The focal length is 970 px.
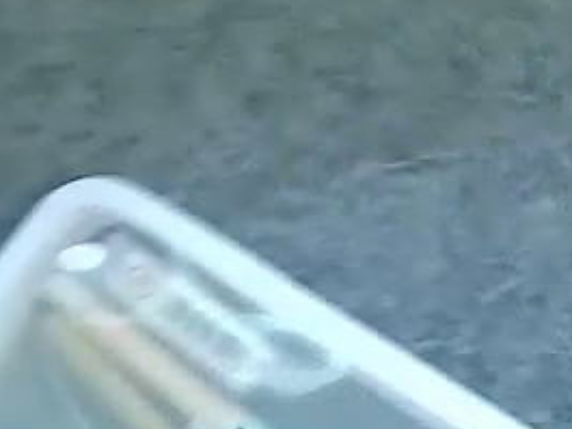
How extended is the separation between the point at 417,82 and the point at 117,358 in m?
0.13

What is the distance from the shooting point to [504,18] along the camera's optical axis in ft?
1.03

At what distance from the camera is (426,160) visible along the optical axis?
0.30 m

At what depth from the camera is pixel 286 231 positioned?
30.1cm

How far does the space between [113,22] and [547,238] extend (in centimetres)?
15.4

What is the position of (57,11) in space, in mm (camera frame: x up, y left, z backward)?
(66, 75, -328)

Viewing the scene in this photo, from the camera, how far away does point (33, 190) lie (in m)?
0.31

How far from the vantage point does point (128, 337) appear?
0.967 ft

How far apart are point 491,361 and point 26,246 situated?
147 millimetres

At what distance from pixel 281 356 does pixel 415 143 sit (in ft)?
0.26

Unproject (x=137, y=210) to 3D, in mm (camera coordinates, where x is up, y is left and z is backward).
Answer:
(1, 47, -306)

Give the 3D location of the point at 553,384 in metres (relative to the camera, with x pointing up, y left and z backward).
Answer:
(-0.050, -0.078, -0.282)

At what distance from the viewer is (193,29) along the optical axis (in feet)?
1.06

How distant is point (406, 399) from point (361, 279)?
39 mm

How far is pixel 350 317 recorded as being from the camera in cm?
29.2

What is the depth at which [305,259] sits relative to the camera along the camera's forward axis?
29.8cm

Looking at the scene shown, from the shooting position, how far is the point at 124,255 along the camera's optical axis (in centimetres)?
30.2

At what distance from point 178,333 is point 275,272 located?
0.04 m
